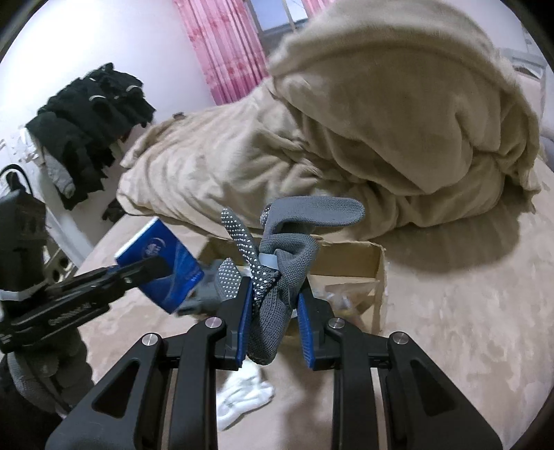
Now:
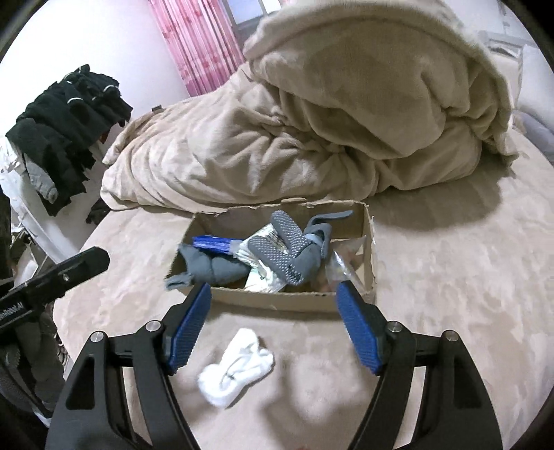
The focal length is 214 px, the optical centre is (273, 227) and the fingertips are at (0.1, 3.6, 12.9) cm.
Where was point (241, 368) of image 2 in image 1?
[240, 398]
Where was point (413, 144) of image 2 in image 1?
[437, 182]
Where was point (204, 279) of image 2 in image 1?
[213, 305]
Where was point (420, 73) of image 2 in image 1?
[454, 111]
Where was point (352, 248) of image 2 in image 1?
[363, 291]
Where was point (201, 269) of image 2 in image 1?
[211, 295]
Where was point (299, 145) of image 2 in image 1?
[320, 174]
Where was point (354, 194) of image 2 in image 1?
[372, 228]
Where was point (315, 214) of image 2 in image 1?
[330, 252]
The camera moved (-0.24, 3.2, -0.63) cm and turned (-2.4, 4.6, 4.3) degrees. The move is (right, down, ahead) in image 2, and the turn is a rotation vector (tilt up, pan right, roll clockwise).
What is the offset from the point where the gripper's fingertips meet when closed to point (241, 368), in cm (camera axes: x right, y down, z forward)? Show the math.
Same point in image 1: (240, 398)
Lens distortion: too large to triangulate
Estimated depth ≈ 18.5 cm
Right of the camera ≈ -3.4 cm
Down from the camera ≈ 14.7 cm
Offset = (right, down, depth) - fingertips = (-3.4, 14.7, 18.5) - (0.1, 3.6, 12.9) = (-3.5, 11.1, 5.6) cm
Is that point where the fingertips would close? no
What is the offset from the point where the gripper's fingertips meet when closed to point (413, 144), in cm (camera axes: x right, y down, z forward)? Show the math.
Same point in image 1: (437, 182)
Lens distortion: too large to triangulate
Estimated depth ≈ 23.6 cm
Right of the camera ≈ 19.5 cm
Down from the camera ≈ -11.6 cm
Offset = (right, down, depth) - fingertips = (19.5, -11.6, 23.6) - (0.1, 3.6, 12.9) = (19.4, -15.2, 10.7) cm
Is that point where the fingertips would close? no
